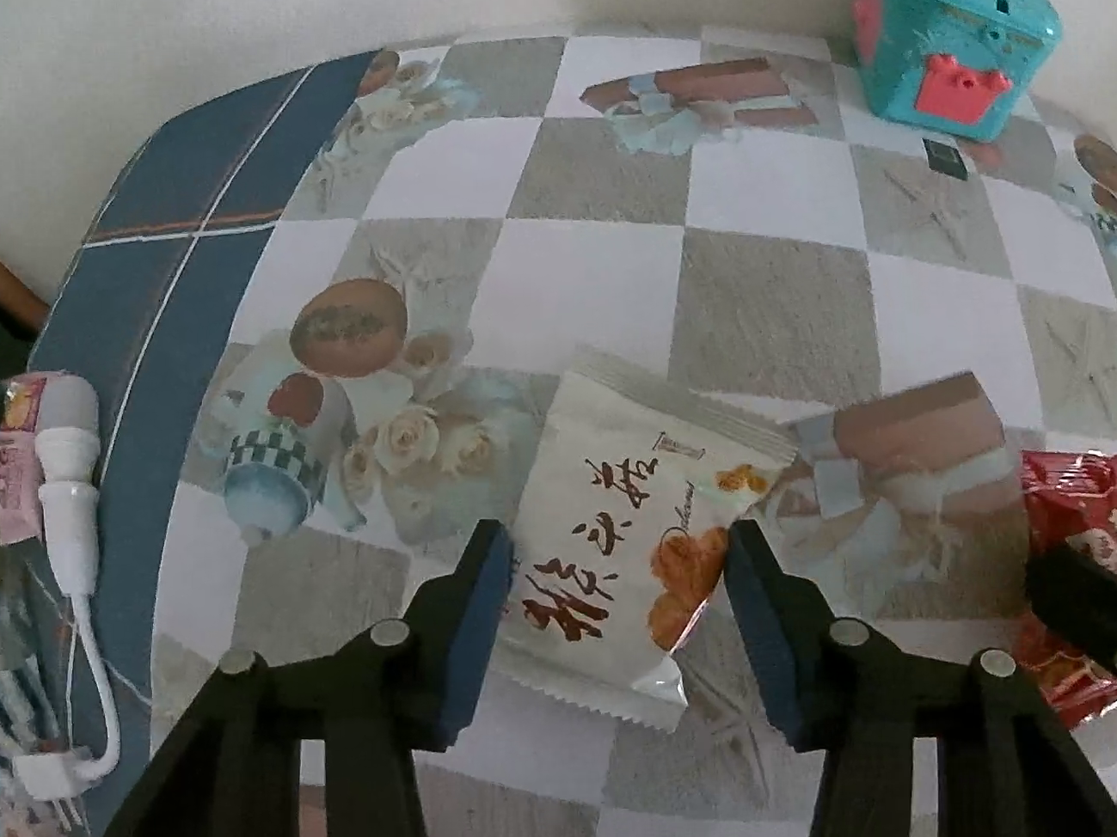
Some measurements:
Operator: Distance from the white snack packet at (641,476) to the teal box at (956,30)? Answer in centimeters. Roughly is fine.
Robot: 20 cm
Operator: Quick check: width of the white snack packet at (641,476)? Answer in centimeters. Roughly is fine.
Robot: 5 cm
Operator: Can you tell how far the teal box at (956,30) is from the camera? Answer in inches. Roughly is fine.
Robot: 5 in
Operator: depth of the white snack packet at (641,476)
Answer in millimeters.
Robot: 124 mm
